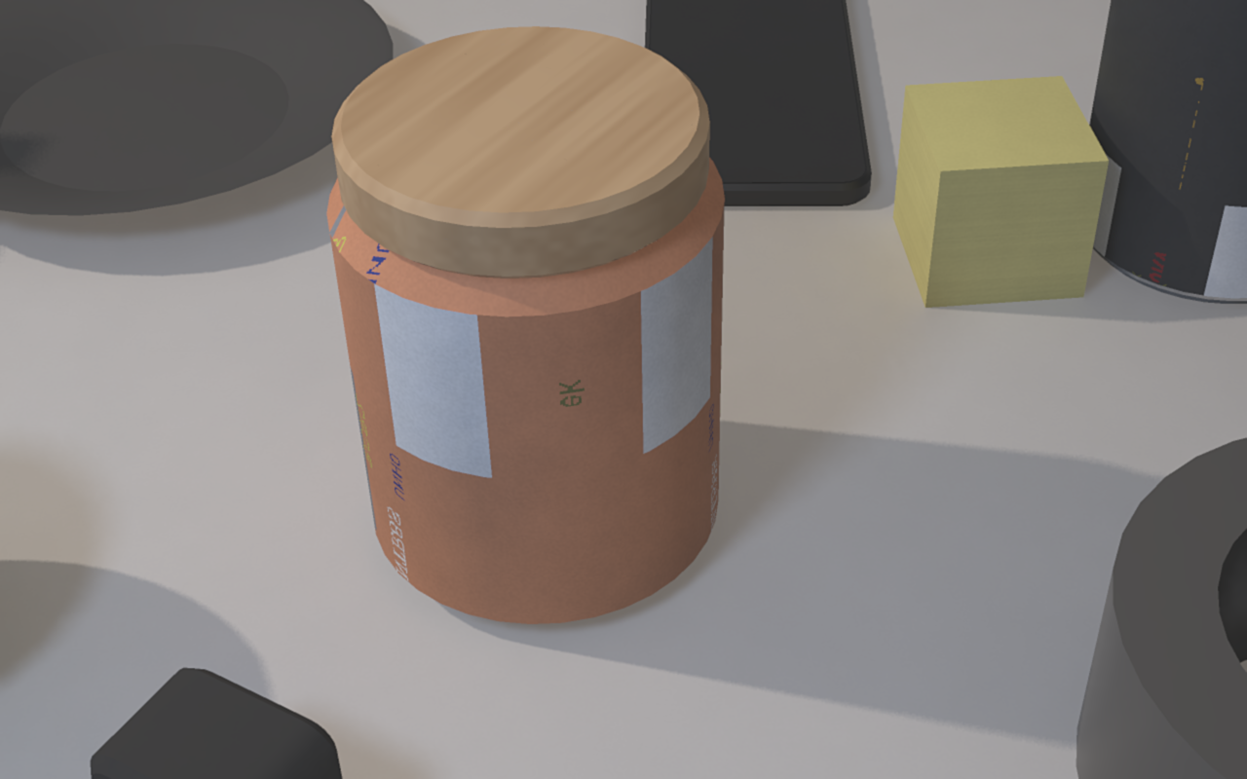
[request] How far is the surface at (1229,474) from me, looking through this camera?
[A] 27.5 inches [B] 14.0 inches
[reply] [B]
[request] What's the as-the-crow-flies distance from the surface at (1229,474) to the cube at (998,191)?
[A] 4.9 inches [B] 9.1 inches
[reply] [A]
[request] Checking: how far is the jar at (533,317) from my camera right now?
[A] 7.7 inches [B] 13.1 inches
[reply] [B]
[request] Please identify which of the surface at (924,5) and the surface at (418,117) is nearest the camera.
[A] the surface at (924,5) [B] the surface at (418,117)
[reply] [B]
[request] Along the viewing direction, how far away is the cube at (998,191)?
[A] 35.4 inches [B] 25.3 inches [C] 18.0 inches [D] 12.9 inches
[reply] [C]
